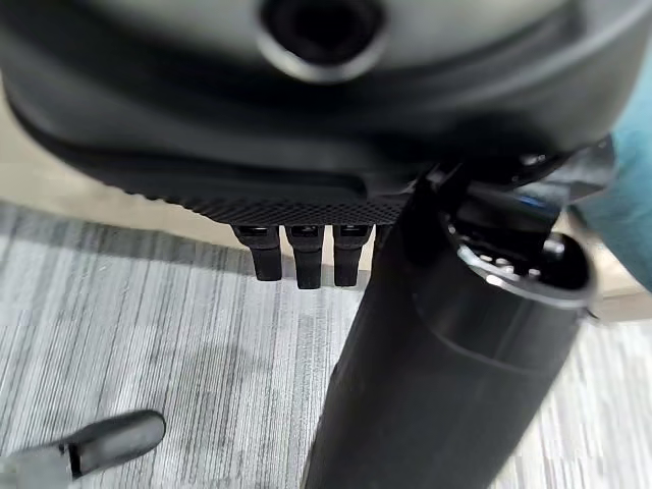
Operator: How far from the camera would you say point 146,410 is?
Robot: 0.528 m from the camera.
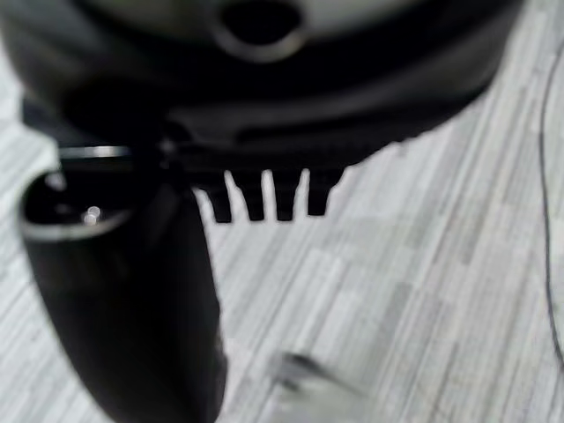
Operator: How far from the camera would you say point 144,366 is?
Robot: 0.060 m from the camera.
